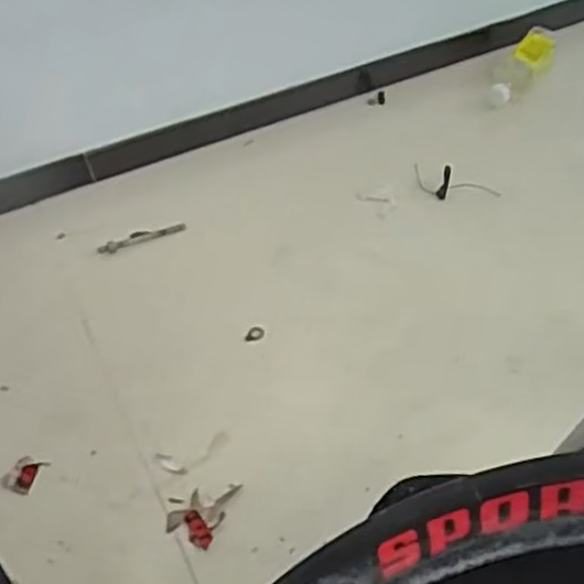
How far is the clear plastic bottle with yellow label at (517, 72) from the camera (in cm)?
121.2
